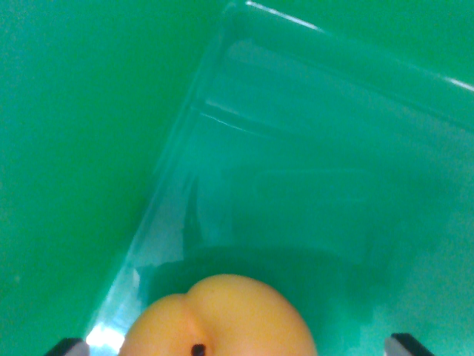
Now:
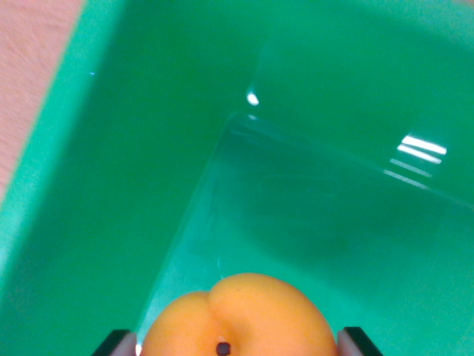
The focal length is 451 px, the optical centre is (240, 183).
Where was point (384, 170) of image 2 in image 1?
[457, 89]
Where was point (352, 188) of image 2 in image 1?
[408, 116]
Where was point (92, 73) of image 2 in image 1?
out of view
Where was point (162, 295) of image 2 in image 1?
[129, 274]
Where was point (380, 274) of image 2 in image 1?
[449, 242]
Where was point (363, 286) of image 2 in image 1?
[424, 260]
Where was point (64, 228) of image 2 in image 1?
out of view
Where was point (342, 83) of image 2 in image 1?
out of view
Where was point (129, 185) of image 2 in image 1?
[41, 57]
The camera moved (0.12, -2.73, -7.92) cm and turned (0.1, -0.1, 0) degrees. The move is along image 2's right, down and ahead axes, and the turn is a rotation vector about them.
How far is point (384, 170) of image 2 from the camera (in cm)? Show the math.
Same point in image 1: (457, 89)
Lens distortion: small
Without the rotation = (457, 89) rotated by (-0.1, 0.1, 0) degrees = (458, 90)
Disparity in y = 90 - 170 = -80 px
Pixels from centre = 90 - 183 = -93 px
Depth = (focal length · move down - pixels from centre · move ahead) / disparity = (451 · (-2.73) - (-93) · (-7.92)) / (-80) = (-1231.23 - 736.56) / (-80) = -1967.79 / (-80) = 24.6 cm
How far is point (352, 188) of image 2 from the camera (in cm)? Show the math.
Same point in image 1: (408, 116)
Lens distortion: small
Without the rotation = (408, 116) rotated by (-0.1, 0.1, 0) degrees = (409, 117)
Disparity in y = 117 - 188 = -71 px
Pixels from centre = 117 - 183 = -66 px
Depth = (focal length · move down - pixels from centre · move ahead) / disparity = (451 · (-2.73) - (-66) · (-7.92)) / (-71) = (-1231.23 - 522.72) / (-71) = -1753.95 / (-71) = 24.7 cm
